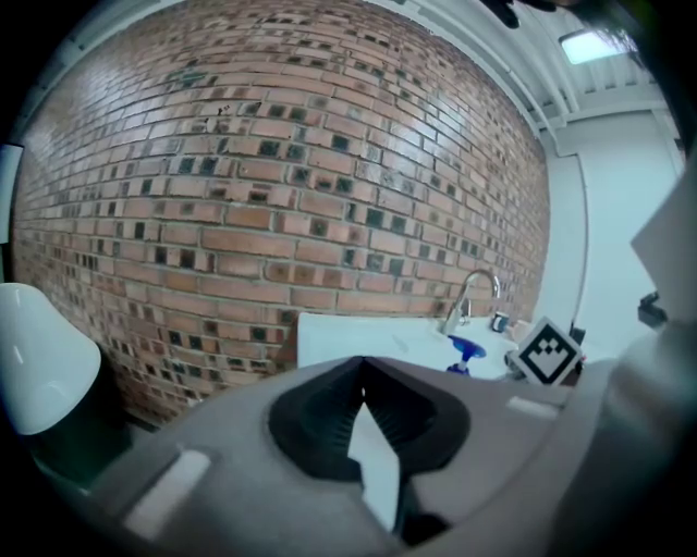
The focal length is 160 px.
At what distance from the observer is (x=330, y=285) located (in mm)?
435

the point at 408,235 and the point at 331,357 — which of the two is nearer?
the point at 331,357

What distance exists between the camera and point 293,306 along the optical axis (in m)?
0.41

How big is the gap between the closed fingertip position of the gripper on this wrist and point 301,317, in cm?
34.1

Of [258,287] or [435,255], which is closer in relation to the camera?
[258,287]

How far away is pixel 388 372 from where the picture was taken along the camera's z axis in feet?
0.27

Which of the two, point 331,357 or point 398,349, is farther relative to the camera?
point 398,349

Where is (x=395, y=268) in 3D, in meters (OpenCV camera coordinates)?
(0.119, -0.023, 0.485)

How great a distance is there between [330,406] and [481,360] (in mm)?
737

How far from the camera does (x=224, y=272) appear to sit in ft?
1.13

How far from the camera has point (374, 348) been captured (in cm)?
41.3

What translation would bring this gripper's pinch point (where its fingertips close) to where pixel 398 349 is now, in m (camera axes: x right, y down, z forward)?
(0.107, 0.151, 0.312)

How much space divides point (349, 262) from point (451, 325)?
16.54 inches

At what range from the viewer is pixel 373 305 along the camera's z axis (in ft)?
1.59

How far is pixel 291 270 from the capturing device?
1.299 feet

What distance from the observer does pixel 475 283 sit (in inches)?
24.50

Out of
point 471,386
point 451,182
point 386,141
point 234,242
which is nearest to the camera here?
point 471,386

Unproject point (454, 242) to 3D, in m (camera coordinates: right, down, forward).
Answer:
(0.358, -0.123, 0.540)

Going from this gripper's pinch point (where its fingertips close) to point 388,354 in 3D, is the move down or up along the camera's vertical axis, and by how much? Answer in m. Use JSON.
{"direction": "down", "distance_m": 0.153}

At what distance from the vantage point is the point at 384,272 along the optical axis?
47.7 cm

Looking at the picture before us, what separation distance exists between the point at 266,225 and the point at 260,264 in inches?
3.82

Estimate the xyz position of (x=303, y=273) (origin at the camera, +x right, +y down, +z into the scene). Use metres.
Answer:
(-0.136, -0.006, 0.407)

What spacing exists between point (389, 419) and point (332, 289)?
14.91 inches

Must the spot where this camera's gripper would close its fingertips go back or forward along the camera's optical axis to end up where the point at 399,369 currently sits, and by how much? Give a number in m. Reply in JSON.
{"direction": "back", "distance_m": 0.024}

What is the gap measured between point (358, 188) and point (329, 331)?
389mm

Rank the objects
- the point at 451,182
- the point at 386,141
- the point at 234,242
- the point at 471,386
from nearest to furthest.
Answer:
the point at 471,386
the point at 234,242
the point at 386,141
the point at 451,182

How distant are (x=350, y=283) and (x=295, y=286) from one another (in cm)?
14.6
